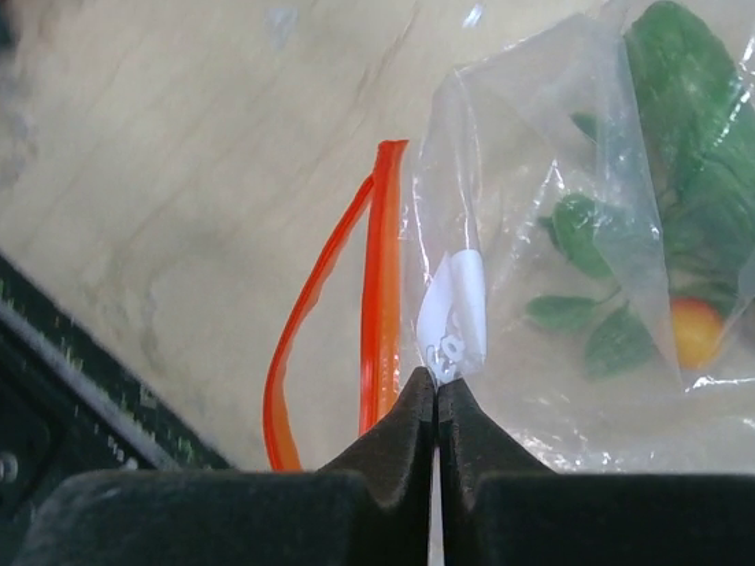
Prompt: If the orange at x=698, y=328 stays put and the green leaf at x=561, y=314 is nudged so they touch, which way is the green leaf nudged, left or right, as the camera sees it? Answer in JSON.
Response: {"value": "right"}

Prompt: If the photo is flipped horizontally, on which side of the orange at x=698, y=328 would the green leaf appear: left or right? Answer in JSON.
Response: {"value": "right"}

